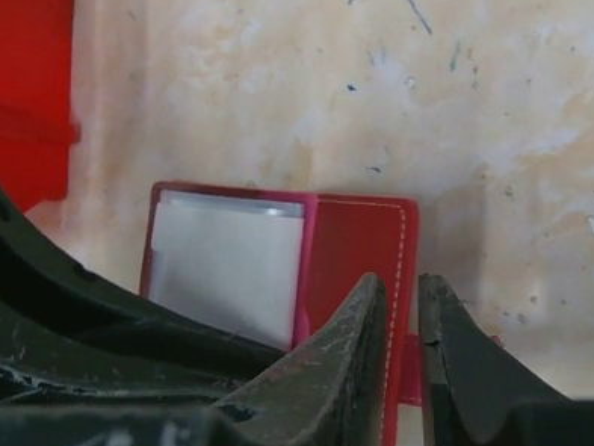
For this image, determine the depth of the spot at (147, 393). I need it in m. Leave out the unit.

0.204

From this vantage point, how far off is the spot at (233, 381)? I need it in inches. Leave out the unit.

9.7

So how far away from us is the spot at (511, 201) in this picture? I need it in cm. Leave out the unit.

21.5

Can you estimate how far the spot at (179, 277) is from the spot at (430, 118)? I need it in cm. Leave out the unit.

12.0

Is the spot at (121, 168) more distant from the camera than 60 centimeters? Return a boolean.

False

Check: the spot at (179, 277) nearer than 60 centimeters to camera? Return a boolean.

True

